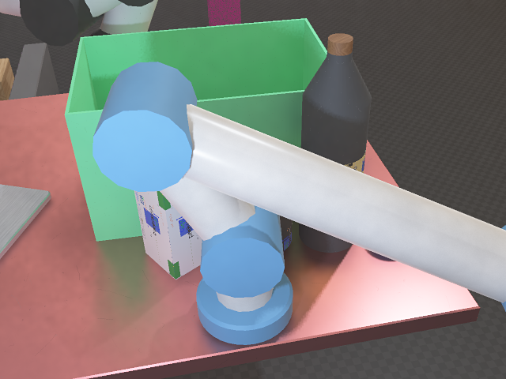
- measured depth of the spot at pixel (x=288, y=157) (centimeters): 58.4
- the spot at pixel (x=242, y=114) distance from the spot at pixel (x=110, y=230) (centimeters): 27.2
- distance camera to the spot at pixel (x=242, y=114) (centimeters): 79.9
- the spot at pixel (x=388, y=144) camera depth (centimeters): 230.2
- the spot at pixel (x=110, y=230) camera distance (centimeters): 88.3
